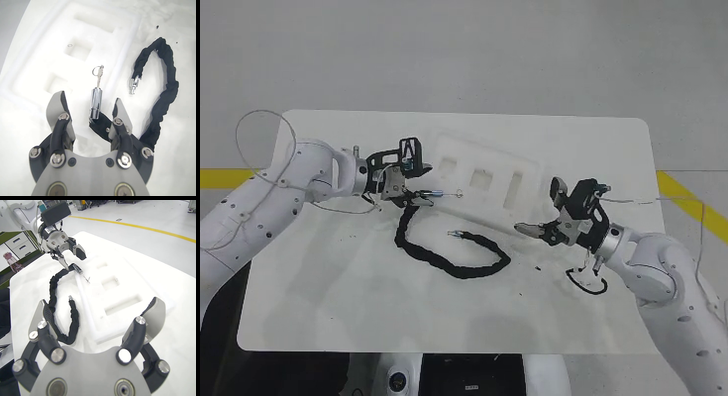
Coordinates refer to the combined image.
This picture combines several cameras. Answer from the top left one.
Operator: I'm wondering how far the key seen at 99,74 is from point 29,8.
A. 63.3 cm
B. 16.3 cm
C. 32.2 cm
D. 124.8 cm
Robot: C
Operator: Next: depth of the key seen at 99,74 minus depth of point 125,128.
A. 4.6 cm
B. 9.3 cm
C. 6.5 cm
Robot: B
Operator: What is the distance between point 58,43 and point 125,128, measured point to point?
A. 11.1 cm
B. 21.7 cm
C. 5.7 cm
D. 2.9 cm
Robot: B
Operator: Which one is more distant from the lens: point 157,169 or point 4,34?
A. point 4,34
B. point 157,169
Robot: A
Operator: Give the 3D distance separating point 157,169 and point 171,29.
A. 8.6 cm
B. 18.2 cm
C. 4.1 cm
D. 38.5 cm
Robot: D
